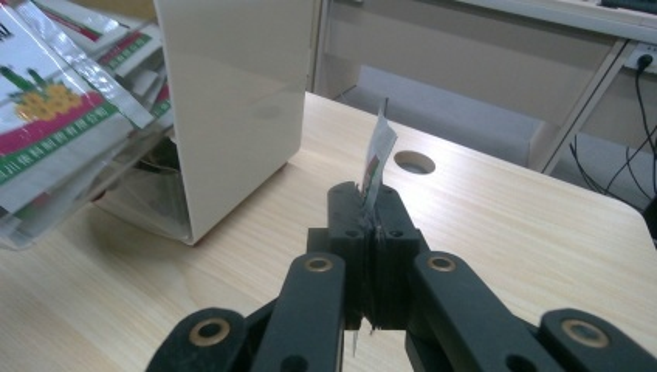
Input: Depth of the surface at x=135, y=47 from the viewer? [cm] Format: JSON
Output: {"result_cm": 19.3}
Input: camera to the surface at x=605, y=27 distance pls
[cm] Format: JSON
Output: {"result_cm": 113.2}
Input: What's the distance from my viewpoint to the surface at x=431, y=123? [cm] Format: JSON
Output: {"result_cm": 190.2}
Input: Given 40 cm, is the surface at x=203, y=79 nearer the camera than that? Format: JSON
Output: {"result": true}
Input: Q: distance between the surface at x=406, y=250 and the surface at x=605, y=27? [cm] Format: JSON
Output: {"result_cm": 150.3}
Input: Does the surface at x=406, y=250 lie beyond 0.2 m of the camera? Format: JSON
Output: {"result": false}
